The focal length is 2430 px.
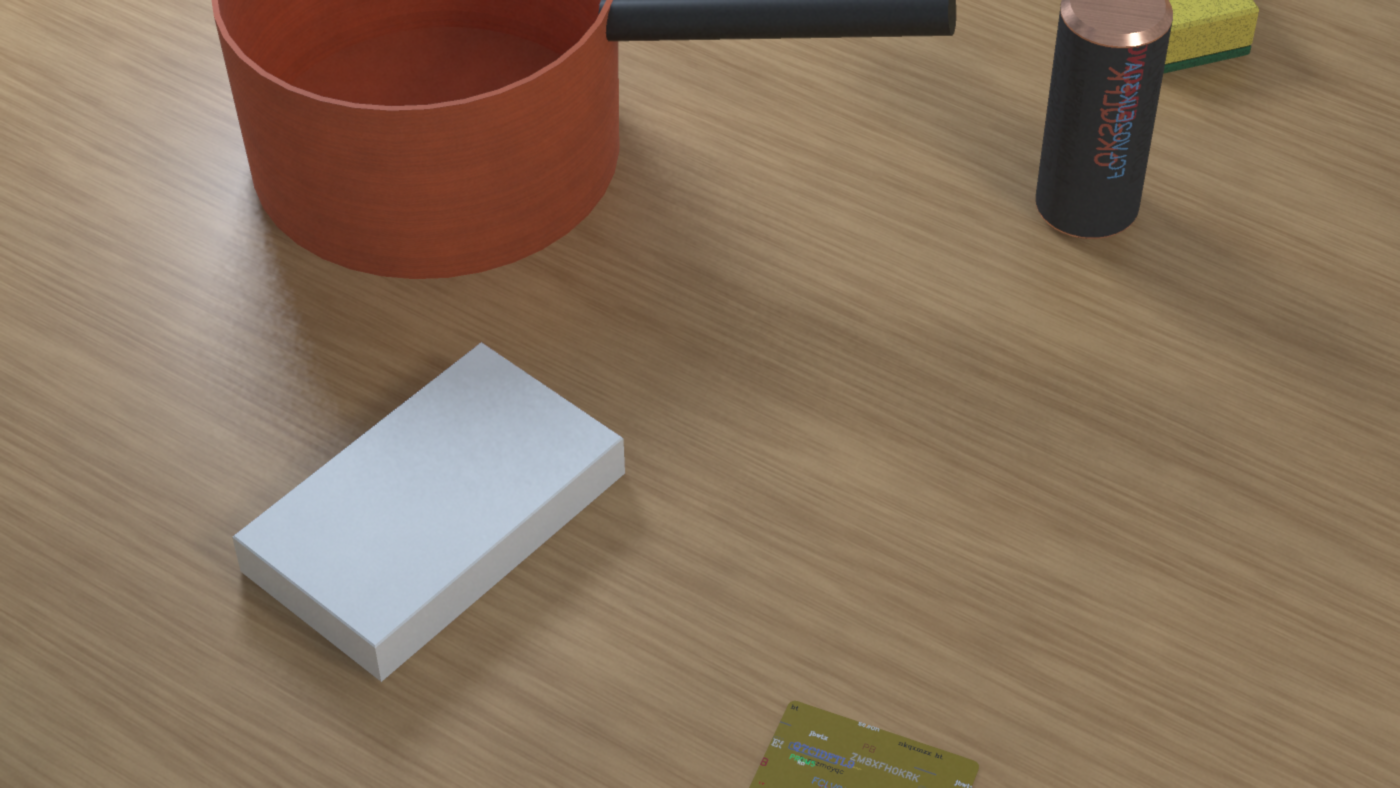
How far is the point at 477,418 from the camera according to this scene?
1121mm

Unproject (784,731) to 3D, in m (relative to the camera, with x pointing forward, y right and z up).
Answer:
(1.035, 0.036, -0.144)

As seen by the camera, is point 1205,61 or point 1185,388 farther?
point 1205,61

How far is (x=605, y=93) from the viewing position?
1211 mm

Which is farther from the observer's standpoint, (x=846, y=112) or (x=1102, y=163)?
(x=846, y=112)

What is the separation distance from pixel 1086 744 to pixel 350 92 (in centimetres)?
54.4

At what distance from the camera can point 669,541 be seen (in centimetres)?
110.5

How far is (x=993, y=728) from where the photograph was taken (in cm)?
103.7

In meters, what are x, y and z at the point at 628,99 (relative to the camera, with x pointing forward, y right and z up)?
(1.307, -0.038, 0.158)

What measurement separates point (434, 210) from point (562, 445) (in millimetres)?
149

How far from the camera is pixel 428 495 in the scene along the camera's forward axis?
1.09 meters

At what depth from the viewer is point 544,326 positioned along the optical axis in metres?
1.20

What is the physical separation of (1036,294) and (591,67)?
247mm

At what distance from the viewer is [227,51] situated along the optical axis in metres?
1.17

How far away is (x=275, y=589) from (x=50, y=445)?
15.0 cm

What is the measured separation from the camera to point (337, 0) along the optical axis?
130.6 centimetres

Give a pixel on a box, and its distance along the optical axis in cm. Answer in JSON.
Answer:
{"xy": [429, 509], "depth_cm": 108.5}

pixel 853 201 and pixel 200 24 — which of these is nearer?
pixel 853 201
